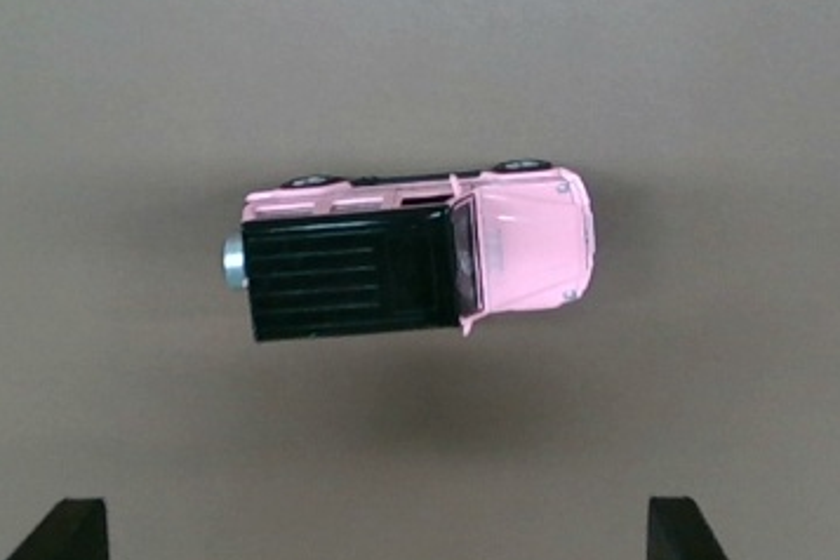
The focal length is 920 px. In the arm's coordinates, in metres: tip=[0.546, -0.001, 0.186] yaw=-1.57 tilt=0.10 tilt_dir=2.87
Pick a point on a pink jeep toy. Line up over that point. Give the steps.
Pink jeep toy: pixel (427, 250)
Spot straight below the gripper: (418, 272)
Gap right in the image ≈ 0.003 m
Gap up in the image ≈ 0.007 m
Image right, in the arm's axes = (cos(yaw), sin(yaw)) = (cos(-1.57), sin(-1.57)) = (0.001, -1.000)
Image up, in the arm's axes = (-sin(yaw), cos(yaw)) = (1.000, 0.001)
Move = gap right × image right + gap up × image up = 0.003 × (0.001, -1.000) + 0.007 × (1.000, 0.001) = (0.007, -0.003) m
Target = tip + move = (0.546, -0.001) + (0.007, -0.003) = (0.553, -0.004) m
Length of the move = √(0.007² + (-0.003)²) = 0.008 m
Lined up before moving (within 0.02 m)? 0.008 < 0.02, so yes
